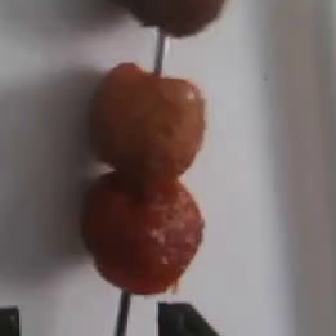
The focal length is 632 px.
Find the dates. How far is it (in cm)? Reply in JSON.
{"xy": [146, 121], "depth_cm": 12.0}
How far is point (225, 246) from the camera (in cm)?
15.9
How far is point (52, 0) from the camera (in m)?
0.127
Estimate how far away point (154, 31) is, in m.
0.137
